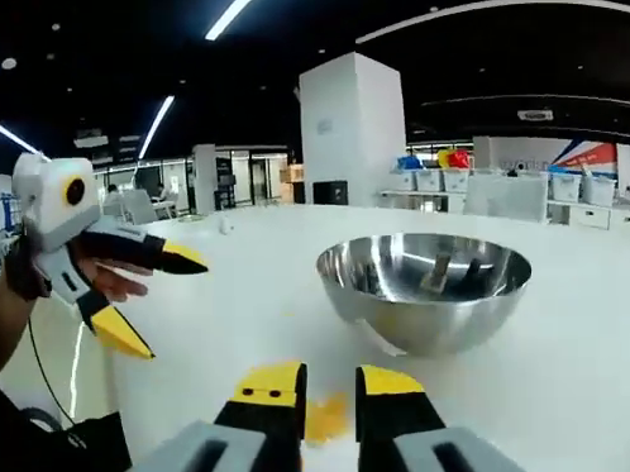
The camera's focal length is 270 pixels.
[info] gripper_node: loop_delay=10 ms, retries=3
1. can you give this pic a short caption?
grippers by a shiny metal bowl
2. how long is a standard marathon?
about 42.2 km
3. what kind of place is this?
a large open office or lab
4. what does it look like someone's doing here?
it looks like someone is using hand-held grippers to move small items into or out of a bowl.
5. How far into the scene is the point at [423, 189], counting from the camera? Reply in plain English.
Seen from the camera, the point at [423, 189] lies at a depth of 2.50 m.
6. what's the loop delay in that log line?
the loop delay is 10 ms.
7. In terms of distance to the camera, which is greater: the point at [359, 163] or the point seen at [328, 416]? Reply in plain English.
Between the point seen at [328, 416] and the point at [359, 163], the one that lies farther from the camera is the point at [359, 163].
